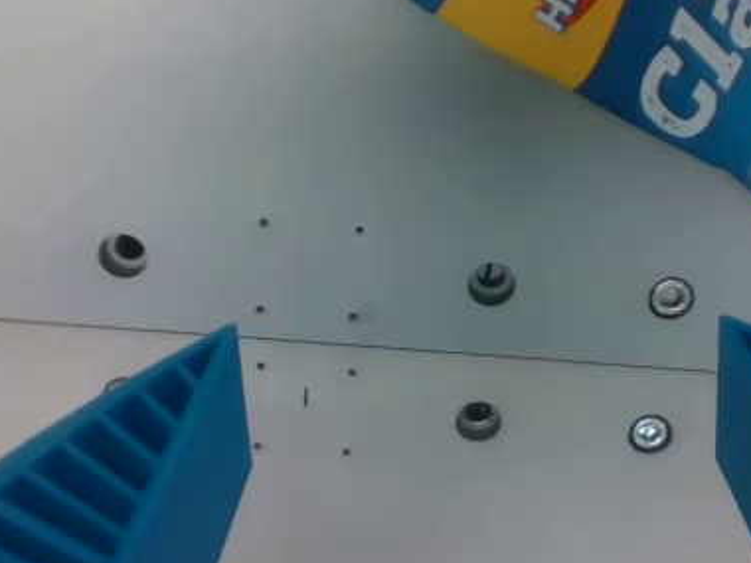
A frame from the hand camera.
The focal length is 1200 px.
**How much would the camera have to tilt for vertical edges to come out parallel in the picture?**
68°

